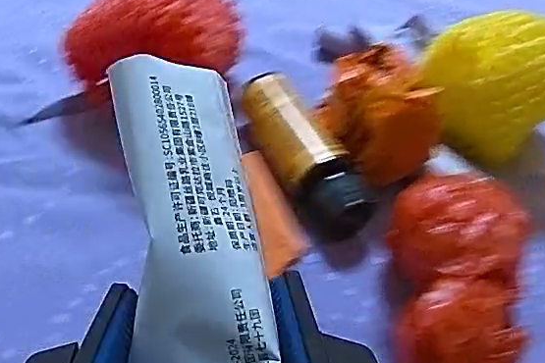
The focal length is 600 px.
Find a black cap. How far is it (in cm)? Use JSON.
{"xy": [339, 205], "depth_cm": 19.7}
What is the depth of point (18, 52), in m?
0.278
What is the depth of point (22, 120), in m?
0.242
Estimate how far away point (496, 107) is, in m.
0.209
